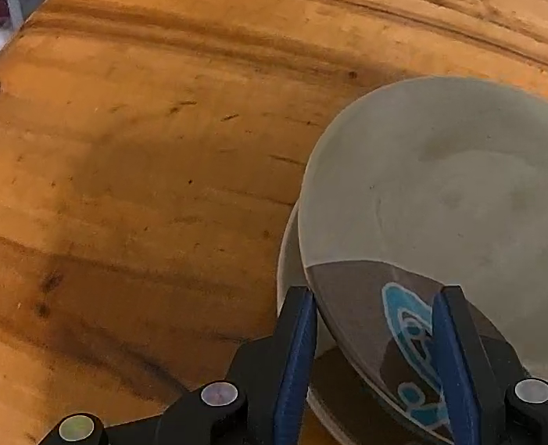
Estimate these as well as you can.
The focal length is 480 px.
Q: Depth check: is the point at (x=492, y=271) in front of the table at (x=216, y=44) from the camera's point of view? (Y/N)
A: Y
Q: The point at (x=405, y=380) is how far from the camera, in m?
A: 0.114 m
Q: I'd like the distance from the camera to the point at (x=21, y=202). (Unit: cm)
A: 18.4 cm
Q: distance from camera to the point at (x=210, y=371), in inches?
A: 6.3 in
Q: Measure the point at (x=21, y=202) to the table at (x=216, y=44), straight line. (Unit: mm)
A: 128 mm
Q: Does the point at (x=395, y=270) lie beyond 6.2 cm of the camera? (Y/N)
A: Y
